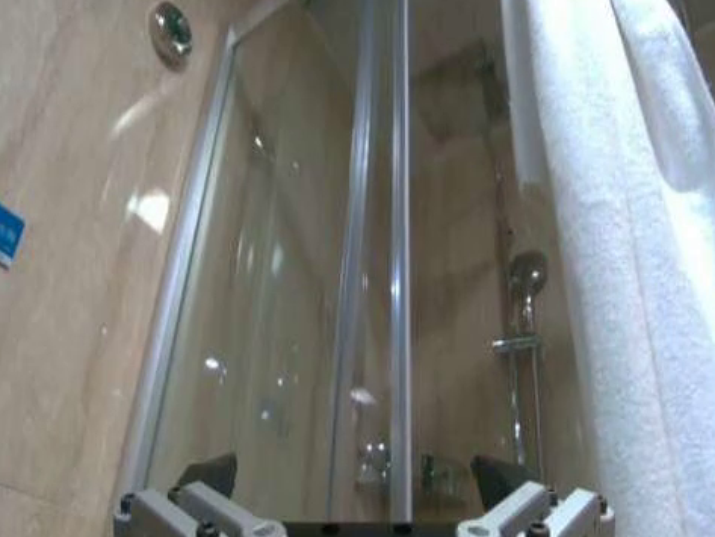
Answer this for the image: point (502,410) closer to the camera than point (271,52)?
no
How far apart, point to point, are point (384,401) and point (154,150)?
That's roughly 0.603 m.
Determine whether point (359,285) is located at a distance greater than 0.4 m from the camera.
yes
